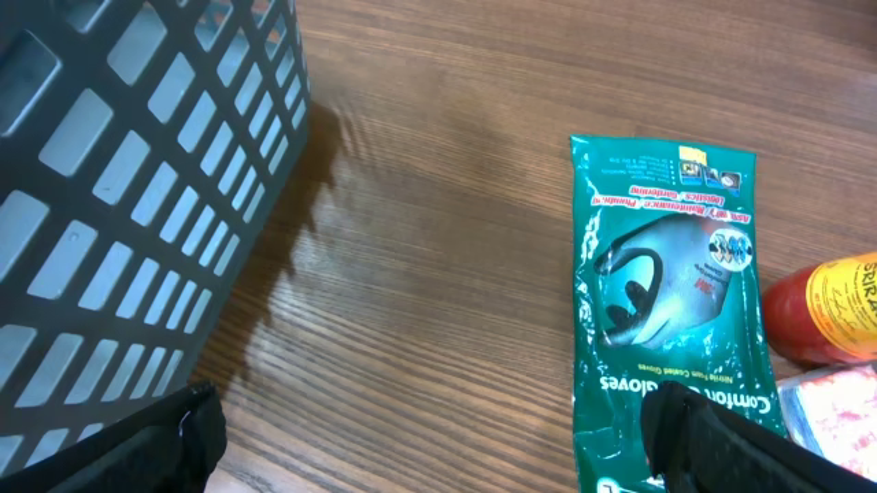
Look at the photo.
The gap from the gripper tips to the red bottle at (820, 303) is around 0.282 meters.
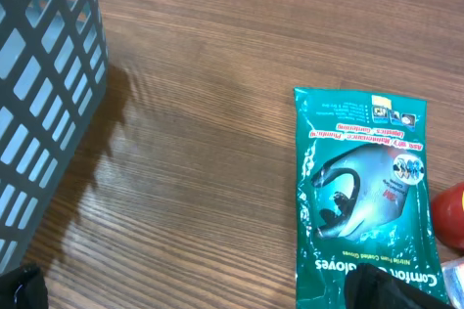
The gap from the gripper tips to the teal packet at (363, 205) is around 0.254 meters.
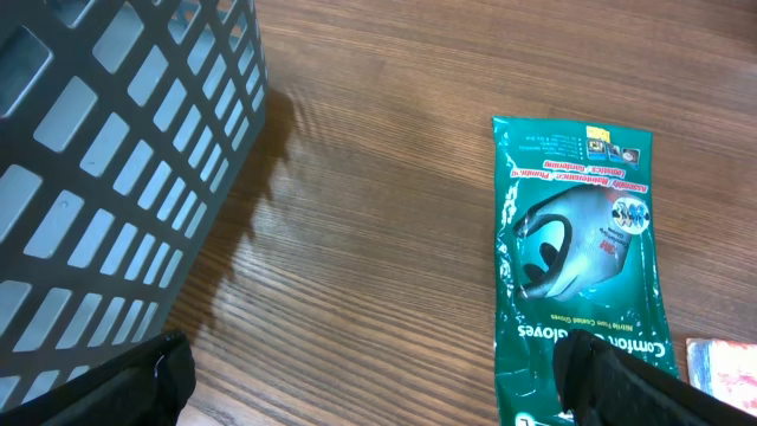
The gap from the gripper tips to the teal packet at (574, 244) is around 0.257 meters.
